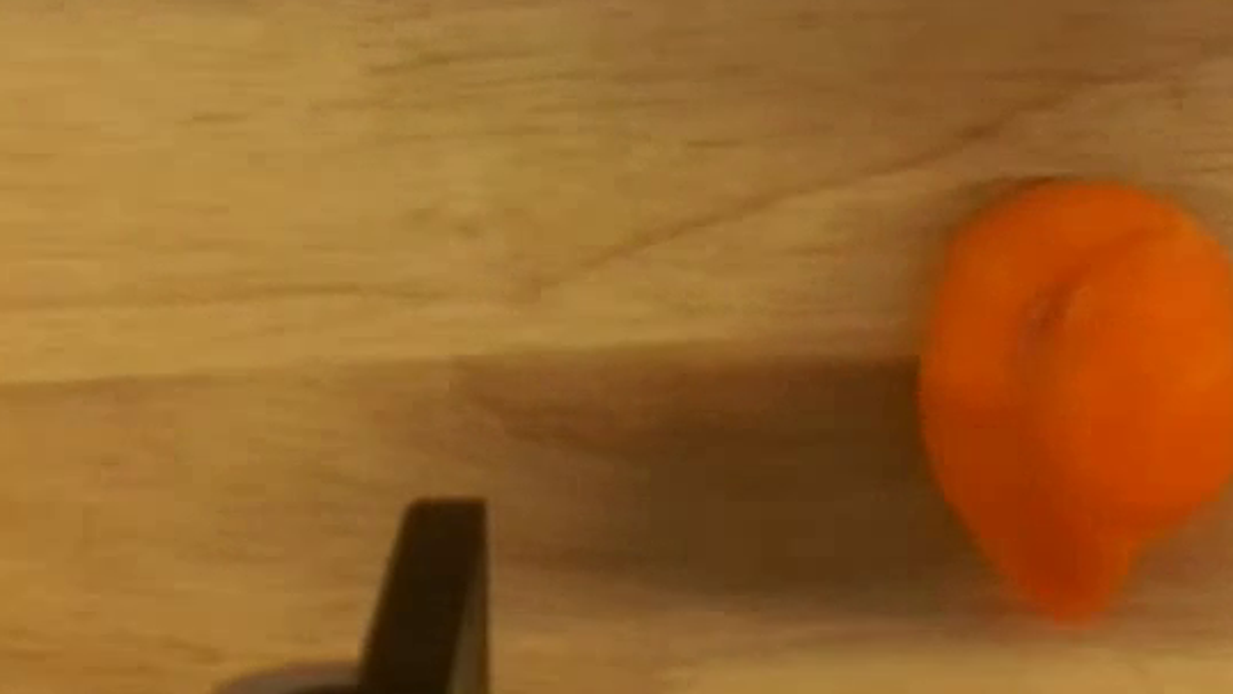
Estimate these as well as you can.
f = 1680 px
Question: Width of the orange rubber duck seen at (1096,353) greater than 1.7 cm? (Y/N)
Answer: Y

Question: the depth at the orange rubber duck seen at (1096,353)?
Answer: Around 175 mm

